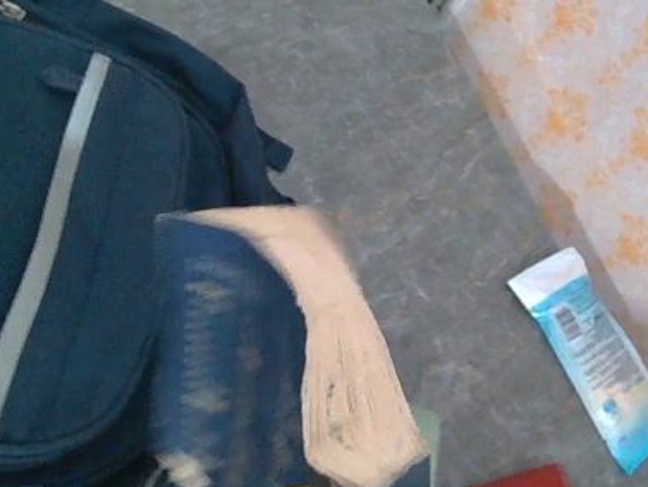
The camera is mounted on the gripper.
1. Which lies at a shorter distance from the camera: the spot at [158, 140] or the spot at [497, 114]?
the spot at [158, 140]
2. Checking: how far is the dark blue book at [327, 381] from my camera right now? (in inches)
2.7 inches
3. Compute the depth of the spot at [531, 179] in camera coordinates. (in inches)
26.8 inches
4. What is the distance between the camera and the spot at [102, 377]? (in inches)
12.0 inches
